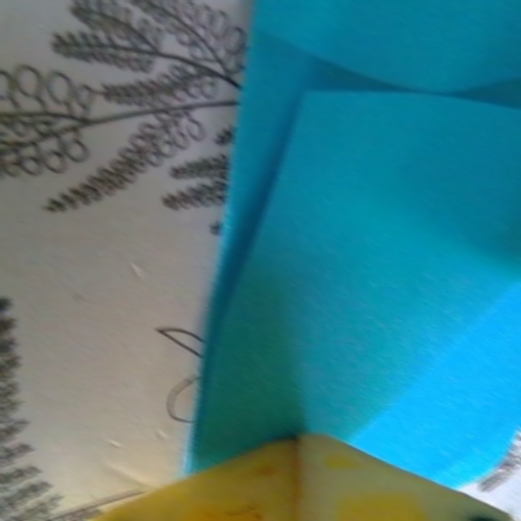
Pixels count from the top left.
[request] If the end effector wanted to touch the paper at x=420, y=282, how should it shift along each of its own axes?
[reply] 2.1 cm right; 3.0 cm up; 1.0 cm forward
